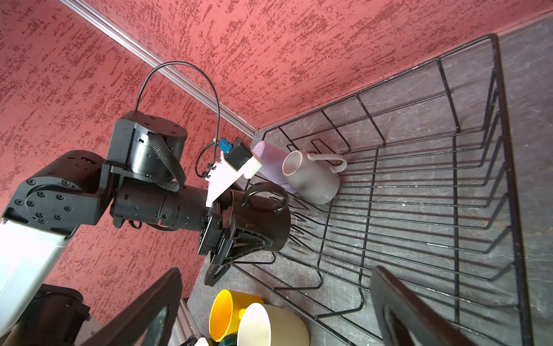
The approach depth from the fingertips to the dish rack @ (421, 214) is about 17 centimetres.
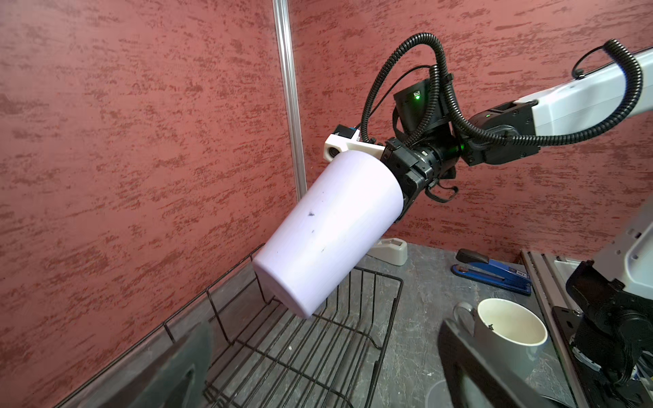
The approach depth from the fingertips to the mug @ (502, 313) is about 20 centimetres.
